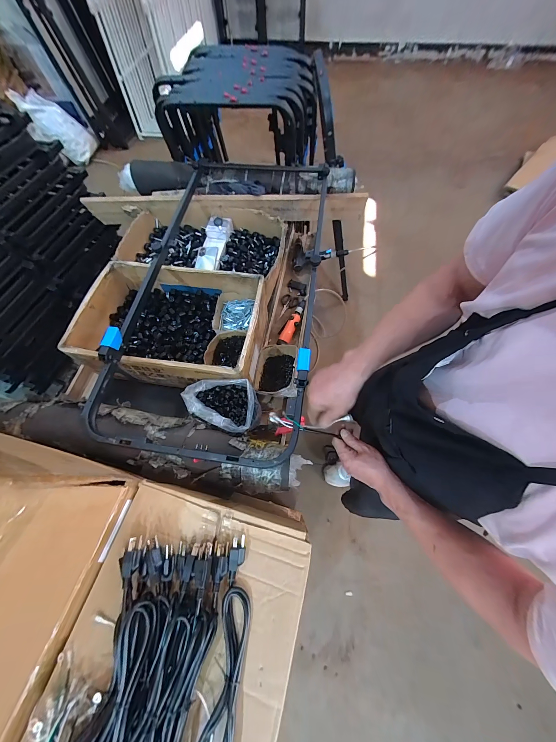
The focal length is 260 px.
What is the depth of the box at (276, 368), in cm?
84.4
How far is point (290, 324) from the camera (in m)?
0.942
